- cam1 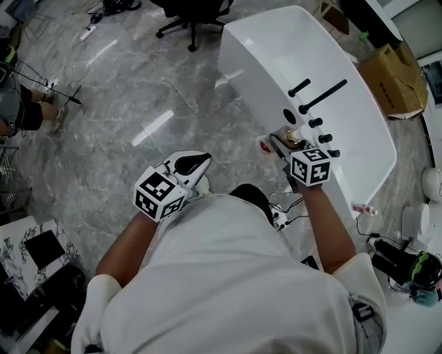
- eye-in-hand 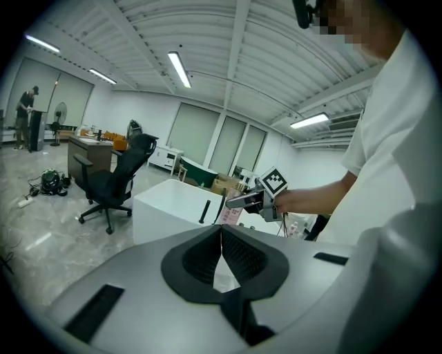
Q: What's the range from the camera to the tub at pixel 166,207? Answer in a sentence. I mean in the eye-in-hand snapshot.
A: The camera's distance to the tub at pixel 166,207 comes out to 2.5ft.
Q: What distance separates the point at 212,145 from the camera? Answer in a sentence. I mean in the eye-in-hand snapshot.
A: In camera coordinates, the point at 212,145 has a depth of 11.8ft.
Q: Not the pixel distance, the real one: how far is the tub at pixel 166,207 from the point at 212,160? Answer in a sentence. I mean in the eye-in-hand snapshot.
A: The tub at pixel 166,207 and the point at 212,160 sit about 10.2ft from each other.
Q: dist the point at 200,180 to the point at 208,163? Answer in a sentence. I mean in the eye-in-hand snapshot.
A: The actual distance between the point at 200,180 and the point at 208,163 is close to 2.8ft.
